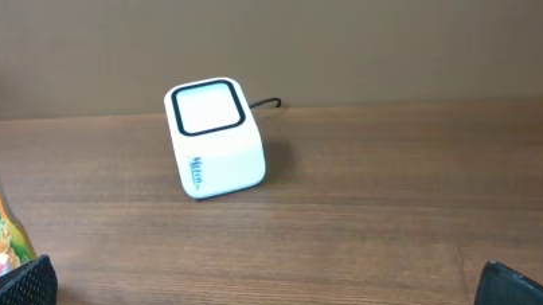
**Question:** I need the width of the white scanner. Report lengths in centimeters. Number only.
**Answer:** 9

